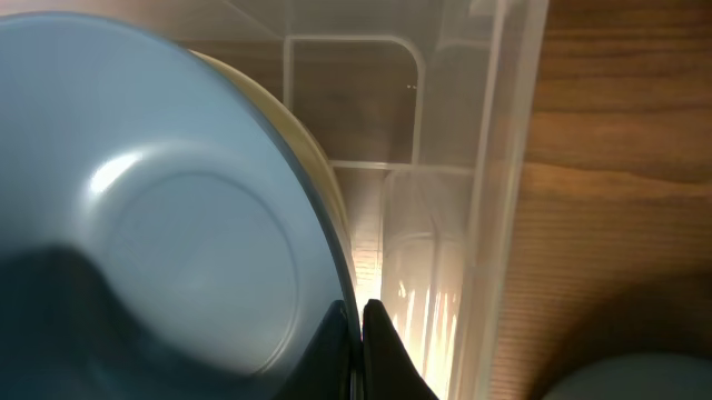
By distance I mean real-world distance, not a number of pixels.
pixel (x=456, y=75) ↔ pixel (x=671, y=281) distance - 6in.
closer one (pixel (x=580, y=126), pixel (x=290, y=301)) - Pixel (x=290, y=301).
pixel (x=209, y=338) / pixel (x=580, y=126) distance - 8in.
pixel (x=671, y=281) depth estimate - 8in.
